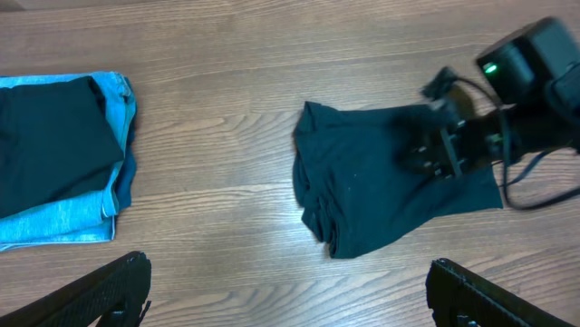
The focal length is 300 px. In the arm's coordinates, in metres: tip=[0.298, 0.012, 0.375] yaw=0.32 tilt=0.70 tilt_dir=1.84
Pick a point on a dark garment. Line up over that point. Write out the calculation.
Dark garment: pixel (61, 151)
Going straight down, the gripper lands at: (278, 244)
Error right in the picture ≈ -0.287 m
Error up in the picture ≈ 0.114 m
Picture right, in the arm's axes = (cos(yaw), sin(yaw)) = (cos(0.32), sin(0.32)) = (0.949, 0.315)
Picture up, in the arm's axes = (-sin(yaw), cos(yaw)) = (-0.315, 0.949)
Move = error right × picture right + error up × picture up = -0.287 × (0.949, 0.315) + 0.114 × (-0.315, 0.949) = (-0.308, 0.018) m
Goal = tip + move = (0.298, 0.012) + (-0.308, 0.018) = (-0.010, 0.030) m
Distance to move = √((-0.308)² + 0.018²) = 0.309 m
Lined up before moving (within 0.02 m)? 0.309 ≥ 0.02, so no
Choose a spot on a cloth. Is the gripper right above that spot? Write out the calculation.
Cloth: pixel (71, 221)
Going straight down, the gripper lands at: (278, 244)
Error right in the picture ≈ -0.289 m
Error up in the picture ≈ 0.027 m
Picture right, in the arm's axes = (cos(yaw), sin(yaw)) = (cos(0.32), sin(0.32)) = (0.949, 0.315)
Picture up, in the arm's axes = (-sin(yaw), cos(yaw)) = (-0.315, 0.949)
Move = error right × picture right + error up × picture up = -0.289 × (0.949, 0.315) + 0.027 × (-0.315, 0.949) = (-0.283, -0.065) m
Goal = tip + move = (0.298, 0.012) + (-0.283, -0.065) = (0.015, -0.053) m
Distance to move = √((-0.283)² + (-0.065)²) = 0.290 m
Lined up (within 0.02 m)? 0.290 ≥ 0.02, so no
